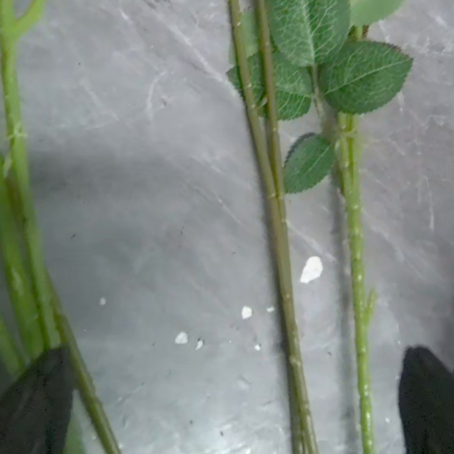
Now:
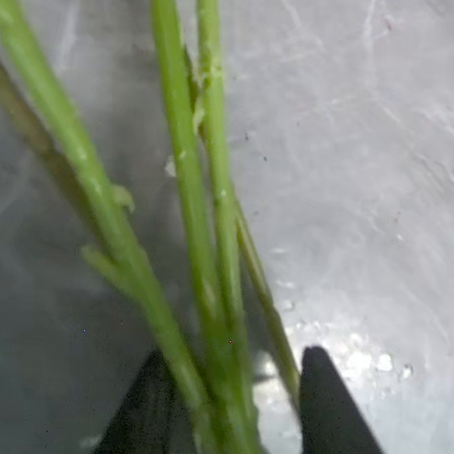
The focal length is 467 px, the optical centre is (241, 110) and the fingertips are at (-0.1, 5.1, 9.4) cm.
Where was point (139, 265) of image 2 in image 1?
out of view
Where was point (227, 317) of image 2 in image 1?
[34, 296]
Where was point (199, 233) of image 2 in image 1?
[10, 241]
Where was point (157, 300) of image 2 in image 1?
out of view
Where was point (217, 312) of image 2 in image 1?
[25, 292]
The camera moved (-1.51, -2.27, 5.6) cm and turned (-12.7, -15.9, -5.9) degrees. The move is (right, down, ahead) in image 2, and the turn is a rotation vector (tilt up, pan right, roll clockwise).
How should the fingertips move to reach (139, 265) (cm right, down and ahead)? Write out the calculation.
In image 1: out of view, so can't triangulate
Depth by eye ≈ 8.6 cm
Right of the camera ≈ -1.9 cm
Down from the camera ≈ 2.7 cm
Offset = (right, down, depth) − fingertips = (-1.9, 2.7, 8.6) − (-0.1, 5.1, 9.4) = (-1.8, -2.4, -0.8) cm
Between the fingers? no
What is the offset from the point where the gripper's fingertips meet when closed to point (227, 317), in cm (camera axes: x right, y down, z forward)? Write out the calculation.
In image 1: (34, 296)
Lens distortion: small
With the camera's turn undone = (34, 296) rotated by (12.7, 15.9, 5.9) degrees = (172, 161)
Disparity in y = 161 − 317 = -156 px
Pixels from centre = 161 − 110 = 51 px
Depth = (focal length × move down − pixels from centre × move ahead) / disparity = (467 × (-2.27) − 51 × 5.6) / (-156) = (-1060.09 − 285.6) / (-156) = -1345.69 / (-156) = 8.6 cm
Right of the camera ≈ -0.2 cm
Down from the camera ≈ 3.6 cm
Offset = (right, down, depth) − fingertips = (-0.2, 3.6, 8.6) − (-0.1, 5.1, 9.4) = (-0.1, -1.5, -0.8) cm
Between the fingers? maybe
